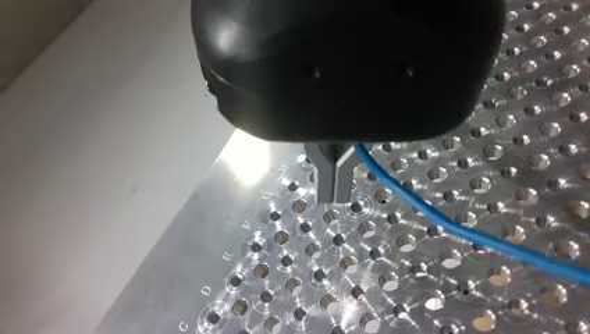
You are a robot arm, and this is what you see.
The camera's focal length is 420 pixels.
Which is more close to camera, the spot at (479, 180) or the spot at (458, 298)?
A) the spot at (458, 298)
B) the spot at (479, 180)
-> A
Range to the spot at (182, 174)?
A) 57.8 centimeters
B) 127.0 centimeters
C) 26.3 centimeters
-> B
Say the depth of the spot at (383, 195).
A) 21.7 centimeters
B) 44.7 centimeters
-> A
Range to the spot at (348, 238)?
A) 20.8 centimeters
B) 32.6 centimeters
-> A
